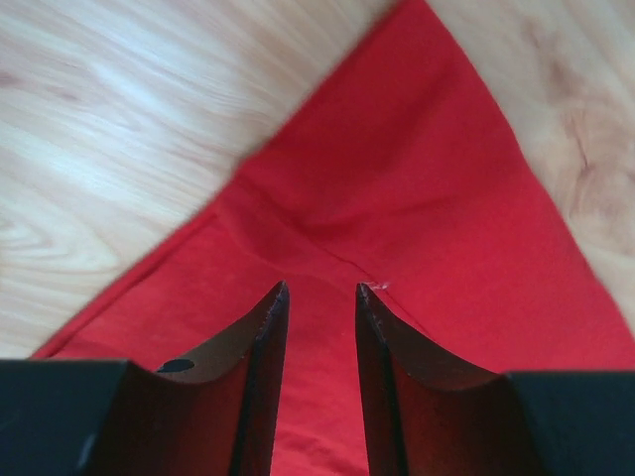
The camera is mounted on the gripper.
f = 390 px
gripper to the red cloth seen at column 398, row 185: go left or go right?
Right
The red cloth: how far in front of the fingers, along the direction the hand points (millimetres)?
62 mm
